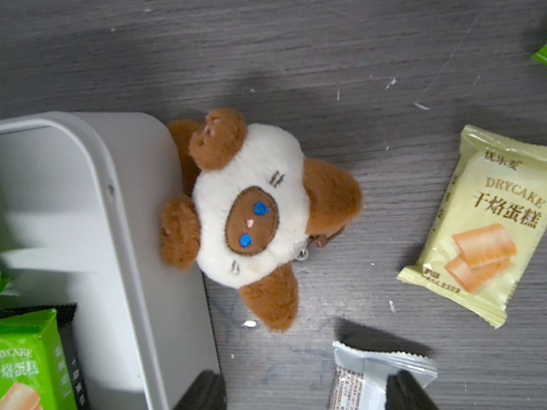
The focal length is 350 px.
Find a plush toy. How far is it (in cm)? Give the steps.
Location: (265, 199)
Endpoints: (201, 269), (288, 133)
Apparent size = sqrt((288 - 201)^2 + (269 - 133)^2) = 161 px
Actual size: about 7.2 cm
Distance = focal length * actual size / apparent size = 350 * 7.2 / 161 = 15.7 cm
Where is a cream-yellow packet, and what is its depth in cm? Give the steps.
Location: (511, 178)
Endpoints: (452, 300), (528, 144)
Apparent size = sqrt((528 - 452)^2 + (300 - 144)^2) = 174 px
Actual size: about 7.6 cm
Distance = focal length * actual size / apparent size = 350 * 7.6 / 174 = 15.3 cm
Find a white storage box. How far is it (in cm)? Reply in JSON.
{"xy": [74, 178], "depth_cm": 19.4}
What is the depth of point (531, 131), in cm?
16.1
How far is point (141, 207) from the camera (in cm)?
14.8
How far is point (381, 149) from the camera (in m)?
0.172
